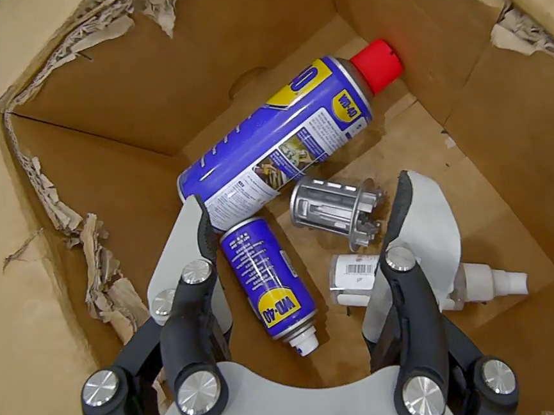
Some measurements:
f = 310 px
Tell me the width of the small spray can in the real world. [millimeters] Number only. 42
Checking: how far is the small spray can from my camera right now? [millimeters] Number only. 244
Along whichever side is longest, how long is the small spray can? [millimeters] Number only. 116
